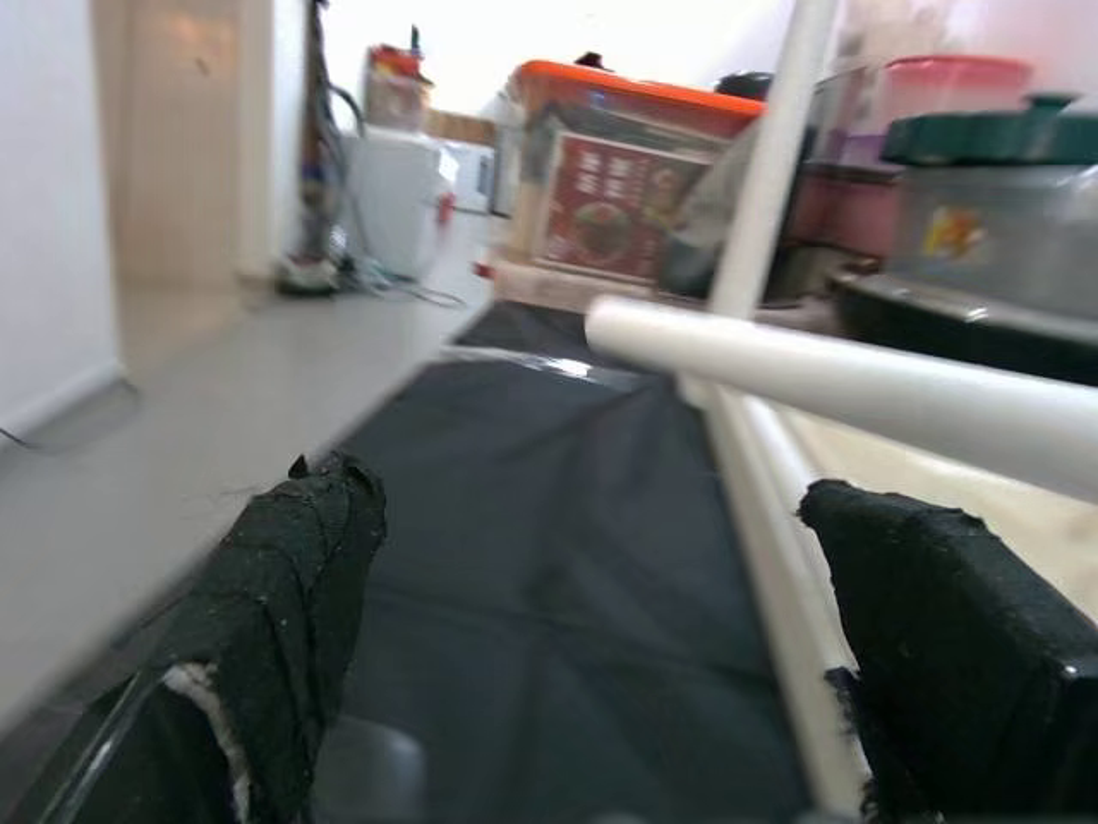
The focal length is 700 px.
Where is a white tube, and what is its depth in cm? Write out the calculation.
Pixel: (760, 206)
Edge pixels: (755, 151), (796, 162)
Span in the image = √((796 − 755)² + (162 − 151)²) = 42 px
Physical span ≈ 3.2 cm
Distance from the camera = focal length × physical span / span in the image = 700 × 3.2 / 42 = 53.3 cm
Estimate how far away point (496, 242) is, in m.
1.08
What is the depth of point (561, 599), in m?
0.30
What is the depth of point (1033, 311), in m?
0.70
